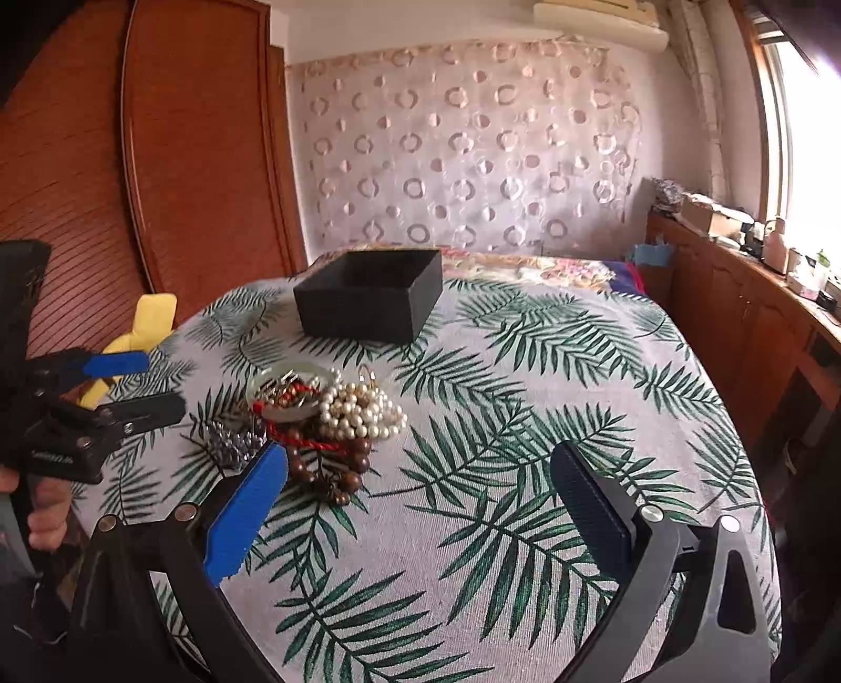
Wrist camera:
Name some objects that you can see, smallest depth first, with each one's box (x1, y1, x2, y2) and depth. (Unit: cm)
1. white pearl bracelet: [319, 366, 408, 440], 20.9 cm
2. black box: [294, 250, 443, 344], 28.2 cm

